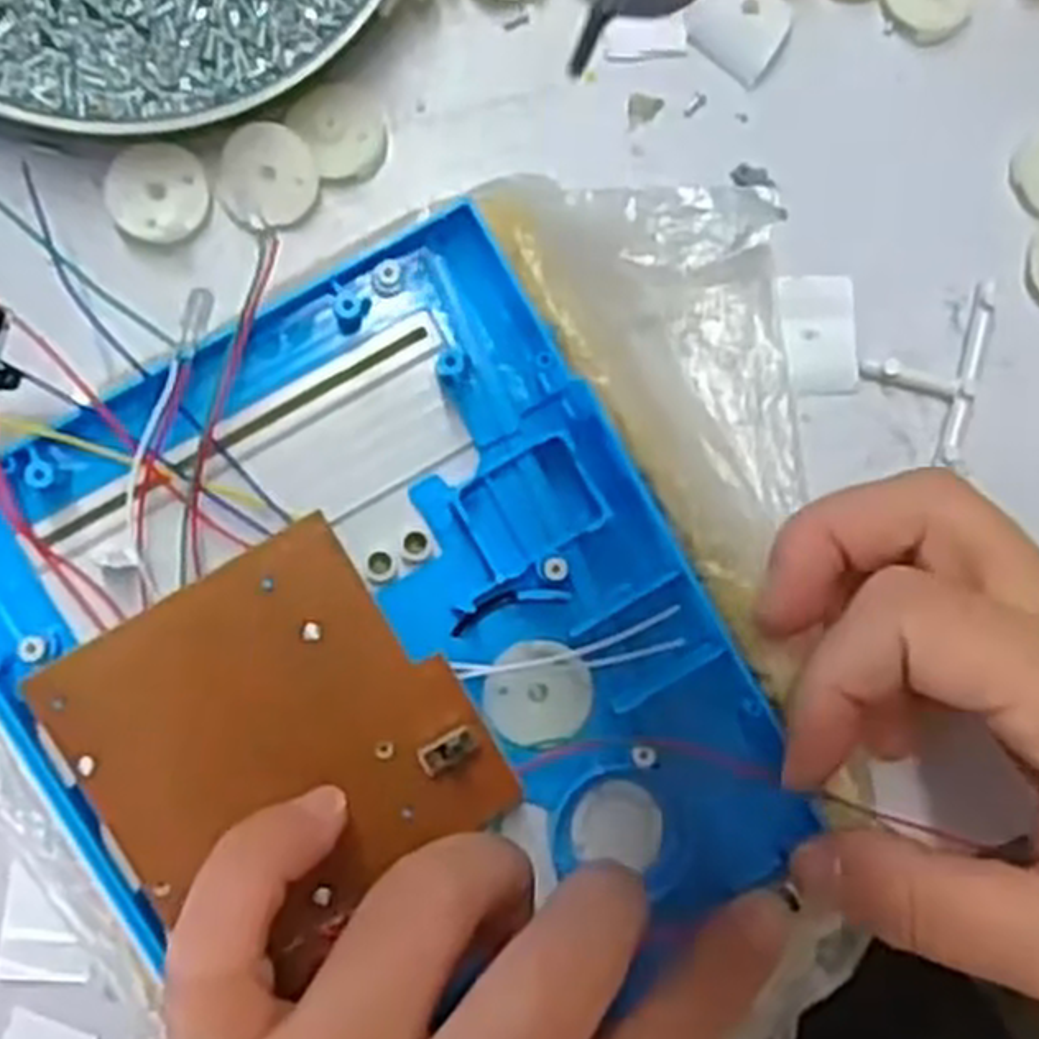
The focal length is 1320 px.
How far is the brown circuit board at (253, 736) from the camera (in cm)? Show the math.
Opposite edges: (67, 652), (297, 997)
Physical span ≈ 8.4 cm
Apparent span = √((297 − 67)² + (997 − 652)²) = 415 px
Distance from the camera = focal length × physical span ÷ apparent span = 1320 × 8.4 ÷ 415 = 26.7 cm
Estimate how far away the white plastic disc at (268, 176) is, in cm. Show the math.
Opposite edges: (268, 120), (268, 231)
Physical span ≈ 2.6 cm
Apparent span = 231 − 120 = 111 px
Distance from the camera = focal length × physical span ÷ apparent span = 1320 × 2.6 ÷ 111 = 30.9 cm
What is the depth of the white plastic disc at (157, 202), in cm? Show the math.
Opposite edges: (102, 195), (212, 195)
Physical span ≈ 2.6 cm
Apparent span = 212 − 102 = 110 px
Distance from the camera = focal length × physical span ÷ apparent span = 1320 × 2.6 ÷ 110 = 31.2 cm
